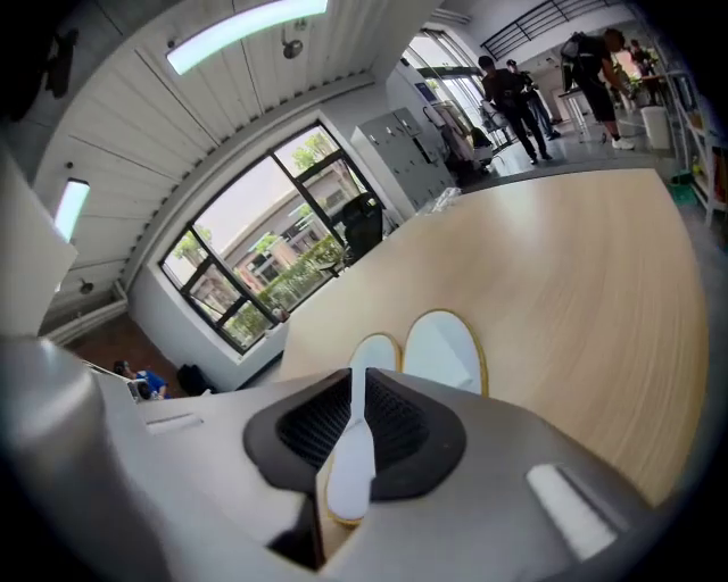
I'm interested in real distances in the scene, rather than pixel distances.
Euclidean the point at (375, 218)–the point at (468, 143) = 2.59 meters
further back: the point at (488, 255) or the point at (212, 301) = the point at (212, 301)
closest between the point at (375, 218) and the point at (223, 235) = the point at (375, 218)
depth of the point at (485, 157) = 2.27 meters
